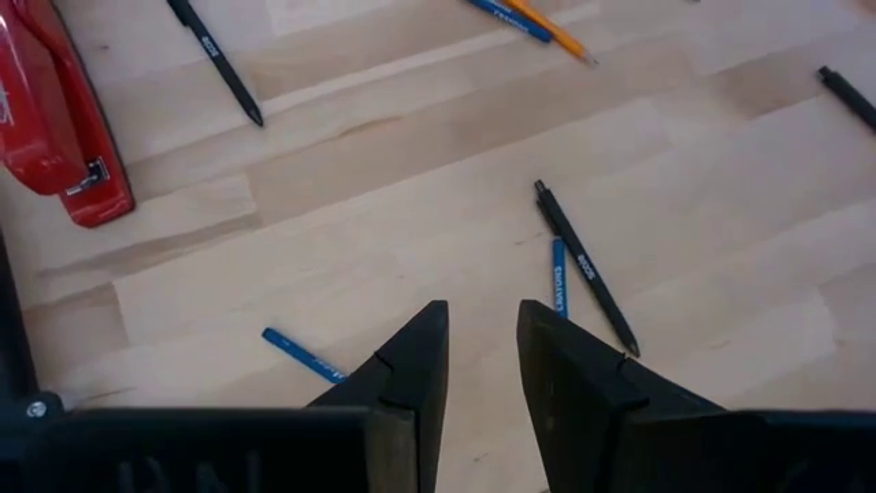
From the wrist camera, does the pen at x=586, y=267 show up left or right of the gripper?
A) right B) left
A) right
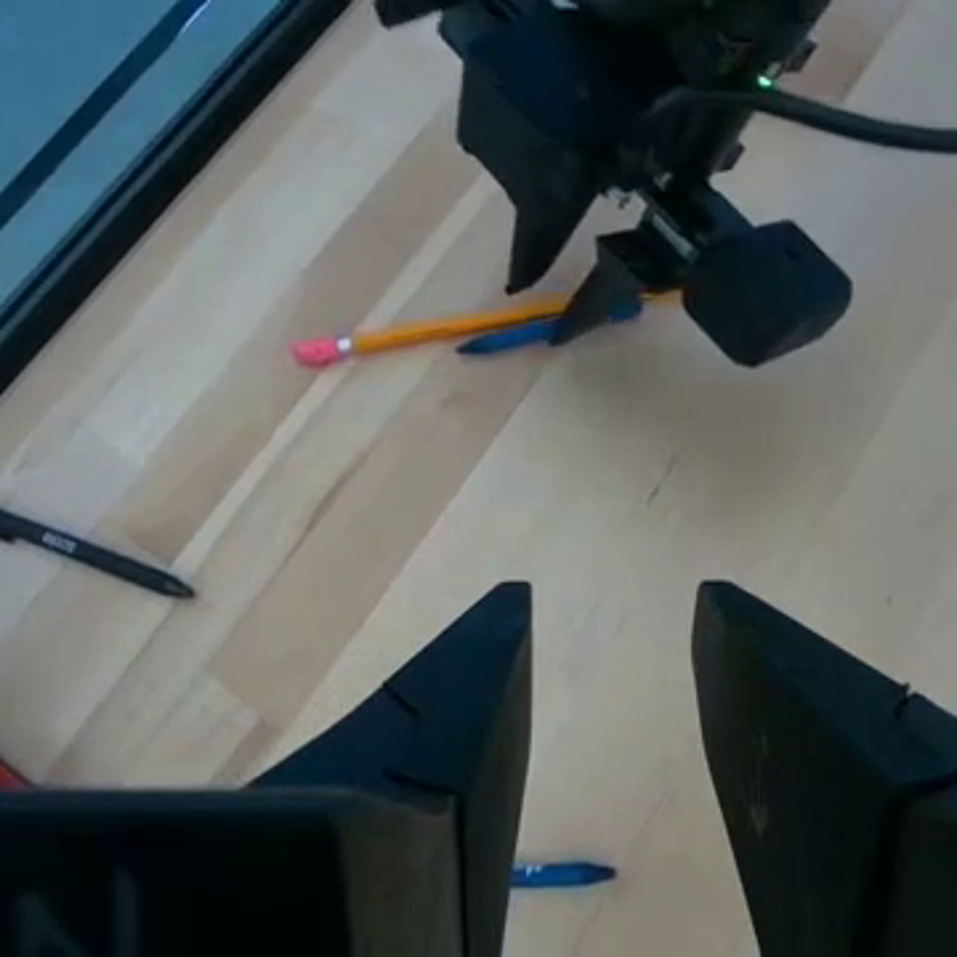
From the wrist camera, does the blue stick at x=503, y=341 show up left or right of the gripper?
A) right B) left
B) left
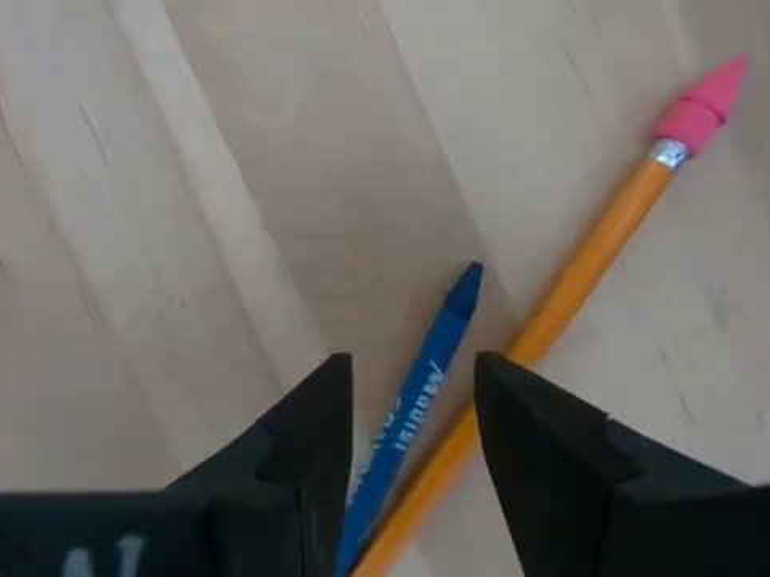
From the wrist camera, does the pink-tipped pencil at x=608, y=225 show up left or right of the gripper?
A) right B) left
A) right
